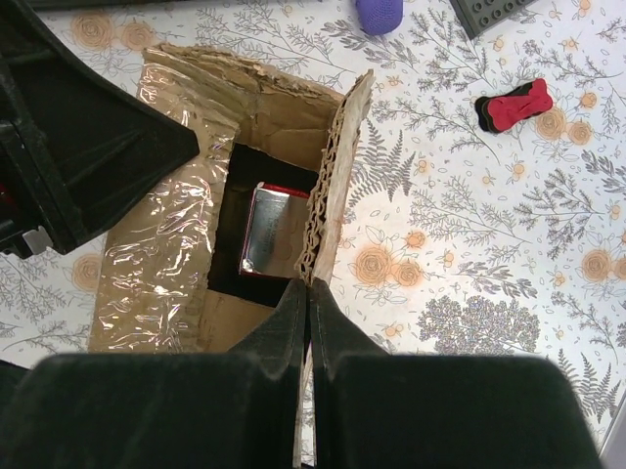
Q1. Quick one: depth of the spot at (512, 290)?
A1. 44.8 cm

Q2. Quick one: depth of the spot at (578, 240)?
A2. 45.5 cm

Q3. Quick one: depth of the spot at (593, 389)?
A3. 47.3 cm

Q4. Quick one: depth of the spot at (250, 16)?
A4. 38.6 cm

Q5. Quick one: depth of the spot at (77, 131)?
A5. 14.0 cm

